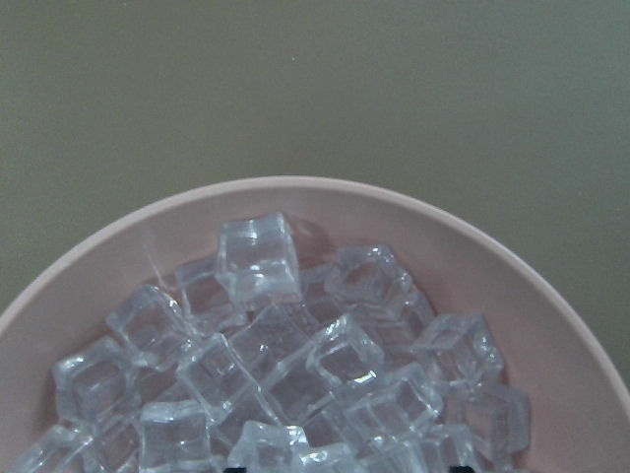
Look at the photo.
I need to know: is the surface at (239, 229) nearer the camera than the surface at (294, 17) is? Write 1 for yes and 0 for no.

1

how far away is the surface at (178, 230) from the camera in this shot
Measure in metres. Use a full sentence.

The surface at (178, 230) sits 0.141 m from the camera.

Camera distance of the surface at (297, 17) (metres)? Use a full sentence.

The image puts the surface at (297, 17) at a depth of 0.249 m.

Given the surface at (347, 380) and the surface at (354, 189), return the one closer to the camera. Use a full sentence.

Comparing how far the surface at (347, 380) and the surface at (354, 189) are from the camera, the nearer is the surface at (354, 189).

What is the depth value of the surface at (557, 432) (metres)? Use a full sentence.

The camera depth at the surface at (557, 432) is 0.144 m.

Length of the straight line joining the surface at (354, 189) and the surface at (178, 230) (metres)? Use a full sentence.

A string stretched from the surface at (354, 189) to the surface at (178, 230) would measure 0.056 m.

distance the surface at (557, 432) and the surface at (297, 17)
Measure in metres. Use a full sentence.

Between the surface at (557, 432) and the surface at (297, 17), the distance is 0.226 m.

